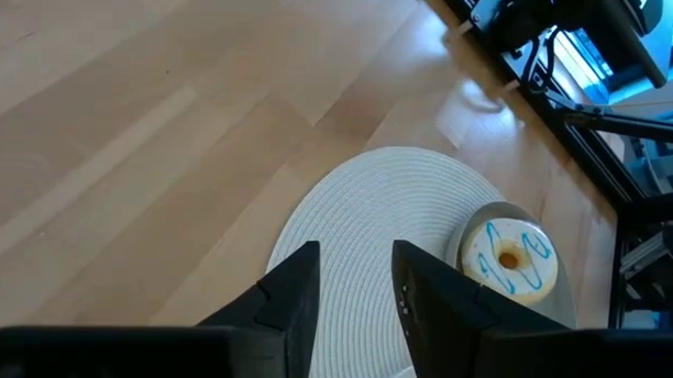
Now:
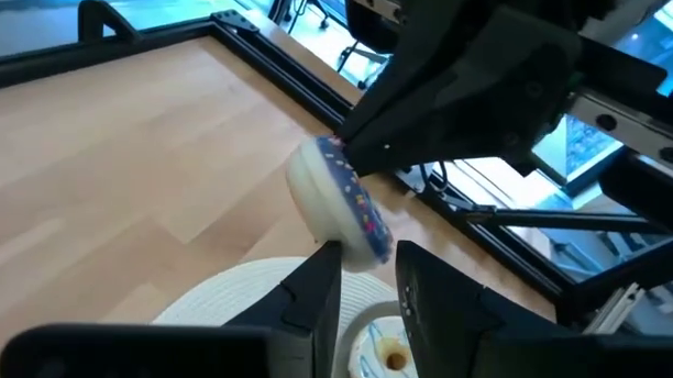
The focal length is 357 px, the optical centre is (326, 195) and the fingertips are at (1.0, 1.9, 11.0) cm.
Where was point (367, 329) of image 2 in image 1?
[485, 228]
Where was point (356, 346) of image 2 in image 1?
[474, 244]
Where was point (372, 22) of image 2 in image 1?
out of view
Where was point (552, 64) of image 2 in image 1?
out of view
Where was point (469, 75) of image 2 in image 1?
out of view
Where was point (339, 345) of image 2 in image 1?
[458, 240]
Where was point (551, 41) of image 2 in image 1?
out of view
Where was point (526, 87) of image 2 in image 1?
out of view
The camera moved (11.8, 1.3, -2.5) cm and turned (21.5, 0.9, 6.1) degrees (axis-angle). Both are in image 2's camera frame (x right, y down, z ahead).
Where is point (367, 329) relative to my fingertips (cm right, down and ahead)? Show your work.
In image 1: (485, 228)
Lens distortion: small
Without the rotation = (485, 228) rotated by (-21.5, -0.9, -6.1) degrees = (505, 354)
Shift in x = 505 − 367 = 138 px
Pixels from centre = 505 − 326 = 179 px
Depth = (focal length × move right − pixels from centre × move ahead) ÷ shift = (357 × 11.8 − 179 × (-2.5)) ÷ 138 = (4212.6 − (-447.5)) ÷ 138 = 4660.1 ÷ 138 = 33.8 cm
Right of the camera = (x − centre x) × depth ÷ focal length = (367 − 326) × 33.8 ÷ 357 = 3.9 cm
Down from the camera = (y − centre y) × depth ÷ focal length = (329 − 195) × 33.8 ÷ 357 = 12.7 cm
Offset = (right, down, depth) − fingertips = (3.9, 12.7, 33.8) − (1.0, 1.9, 11.0) = (2.9, 10.8, 22.8) cm
Is that point where the fingertips would close? no
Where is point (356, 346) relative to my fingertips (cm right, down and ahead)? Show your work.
In image 1: (474, 244)
Lens distortion: small
Without the rotation = (474, 244) rotated by (-21.5, -0.9, -6.1) degrees = (498, 375)
Shift in x = 498 − 356 = 142 px
Pixels from centre = 498 − 326 = 172 px
Depth = (focal length × move right − pixels from centre × move ahead) ÷ shift = (357 × 11.8 − 172 × (-2.5)) ÷ 142 = (4212.6 − (-430)) ÷ 142 = 4642.6 ÷ 142 = 32.7 cm
Right of the camera = (x − centre x) × depth ÷ focal length = (356 − 326) × 32.7 ÷ 357 = 2.7 cm
Down from the camera = (y − centre y) × depth ÷ focal length = (346 − 195) × 32.7 ÷ 357 = 13.8 cm
Offset = (right, down, depth) − fingertips = (2.7, 13.8, 32.7) − (1.0, 1.9, 11.0) = (1.7, 11.9, 21.7) cm
Is that point where the fingertips would close? no
